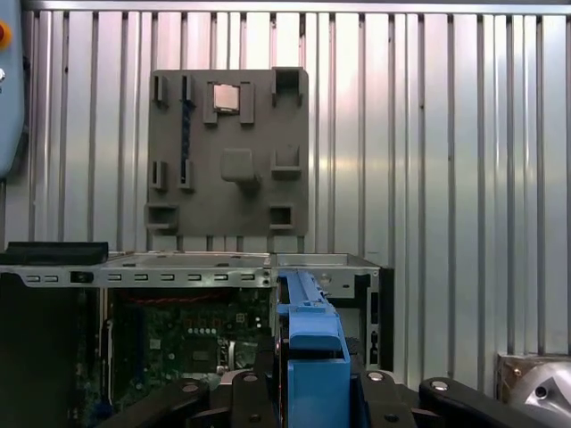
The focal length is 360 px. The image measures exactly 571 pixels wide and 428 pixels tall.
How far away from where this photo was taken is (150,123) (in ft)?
1.519

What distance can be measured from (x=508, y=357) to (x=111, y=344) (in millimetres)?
486

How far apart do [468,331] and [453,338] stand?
22mm

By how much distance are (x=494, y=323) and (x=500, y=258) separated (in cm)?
8.6

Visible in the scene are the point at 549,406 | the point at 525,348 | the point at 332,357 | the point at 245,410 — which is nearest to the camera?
the point at 245,410

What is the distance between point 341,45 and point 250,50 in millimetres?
122

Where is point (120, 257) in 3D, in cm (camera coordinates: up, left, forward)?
(-4.2, 17.2, 37.4)

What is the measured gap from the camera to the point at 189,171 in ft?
1.440

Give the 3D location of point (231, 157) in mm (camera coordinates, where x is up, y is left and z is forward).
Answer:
(55, 47, 322)

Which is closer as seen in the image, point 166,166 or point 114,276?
point 114,276

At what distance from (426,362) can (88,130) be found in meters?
0.544

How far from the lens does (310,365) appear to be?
12.0 cm

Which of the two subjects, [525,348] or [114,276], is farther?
[525,348]

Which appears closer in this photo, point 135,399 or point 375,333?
point 375,333

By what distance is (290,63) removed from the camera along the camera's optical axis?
472 mm

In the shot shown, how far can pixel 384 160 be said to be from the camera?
46.9cm

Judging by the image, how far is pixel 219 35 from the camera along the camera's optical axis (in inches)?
18.62

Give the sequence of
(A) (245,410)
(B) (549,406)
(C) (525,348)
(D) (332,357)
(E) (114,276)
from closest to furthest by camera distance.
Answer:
(A) (245,410) → (D) (332,357) → (E) (114,276) → (B) (549,406) → (C) (525,348)

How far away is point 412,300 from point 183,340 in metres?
0.300

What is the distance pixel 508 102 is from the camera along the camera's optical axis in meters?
0.471

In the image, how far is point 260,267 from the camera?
0.977 ft

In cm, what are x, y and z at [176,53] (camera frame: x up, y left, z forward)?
(22.2, 14.4, 47.2)

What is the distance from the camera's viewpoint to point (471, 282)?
18.30 inches
